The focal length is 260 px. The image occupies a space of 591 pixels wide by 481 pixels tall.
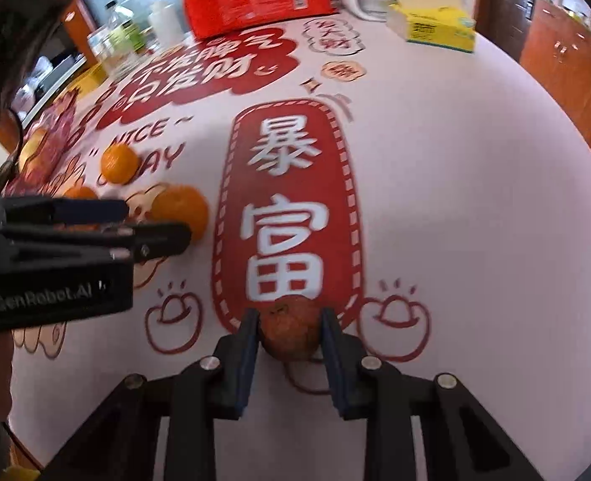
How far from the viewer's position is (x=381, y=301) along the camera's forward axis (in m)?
0.133

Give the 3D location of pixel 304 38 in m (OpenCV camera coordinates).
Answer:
(0.016, -0.311, 0.306)

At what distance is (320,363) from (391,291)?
0.055 meters

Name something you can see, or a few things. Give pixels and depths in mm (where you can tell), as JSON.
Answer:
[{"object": "orange", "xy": [181, 210], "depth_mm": 142}, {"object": "pink glass fruit plate", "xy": [49, 142]}, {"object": "small red-brown fruit", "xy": [290, 327], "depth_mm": 100}]

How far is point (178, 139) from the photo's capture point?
0.719 ft

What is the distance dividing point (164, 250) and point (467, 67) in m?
0.433

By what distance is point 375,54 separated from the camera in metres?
0.263

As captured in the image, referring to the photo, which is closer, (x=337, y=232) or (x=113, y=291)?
(x=113, y=291)

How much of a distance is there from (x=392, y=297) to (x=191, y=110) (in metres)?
0.266

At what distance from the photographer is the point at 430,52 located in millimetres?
267

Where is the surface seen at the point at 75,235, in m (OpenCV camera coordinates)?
(-0.081, -0.002, 0.069)

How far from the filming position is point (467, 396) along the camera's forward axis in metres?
0.053

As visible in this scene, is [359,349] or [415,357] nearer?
[359,349]

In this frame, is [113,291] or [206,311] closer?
[113,291]

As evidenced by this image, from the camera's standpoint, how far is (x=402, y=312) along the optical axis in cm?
12.9

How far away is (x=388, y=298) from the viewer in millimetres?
134

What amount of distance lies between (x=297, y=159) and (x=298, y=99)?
0.274 feet

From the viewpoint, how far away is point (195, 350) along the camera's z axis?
0.132m
